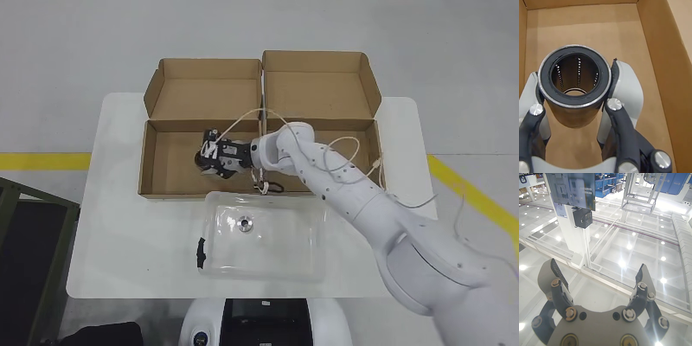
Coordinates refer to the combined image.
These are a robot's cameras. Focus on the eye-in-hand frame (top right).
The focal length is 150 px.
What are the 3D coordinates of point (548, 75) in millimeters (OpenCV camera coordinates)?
(-41, -7, 99)

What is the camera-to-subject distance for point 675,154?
0.685 feet

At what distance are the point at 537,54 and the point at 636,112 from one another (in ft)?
0.594

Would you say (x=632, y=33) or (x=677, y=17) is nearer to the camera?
(x=677, y=17)

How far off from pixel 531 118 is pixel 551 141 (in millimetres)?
130

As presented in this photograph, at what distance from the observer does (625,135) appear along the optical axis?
0.078 m

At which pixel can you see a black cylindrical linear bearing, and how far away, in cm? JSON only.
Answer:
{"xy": [574, 100], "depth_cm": 9.5}

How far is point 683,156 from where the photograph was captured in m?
0.195

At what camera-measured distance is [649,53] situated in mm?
243

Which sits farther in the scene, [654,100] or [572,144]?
[654,100]

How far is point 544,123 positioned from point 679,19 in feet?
0.665

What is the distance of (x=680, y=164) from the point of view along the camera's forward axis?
20.0cm

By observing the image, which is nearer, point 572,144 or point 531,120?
point 531,120

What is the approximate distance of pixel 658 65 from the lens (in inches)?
8.81

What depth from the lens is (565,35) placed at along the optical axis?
22.8 centimetres

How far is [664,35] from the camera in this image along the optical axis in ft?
0.675

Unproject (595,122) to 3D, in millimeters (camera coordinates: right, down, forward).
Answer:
(-14, 50, 207)

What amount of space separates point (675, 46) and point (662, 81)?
0.051m
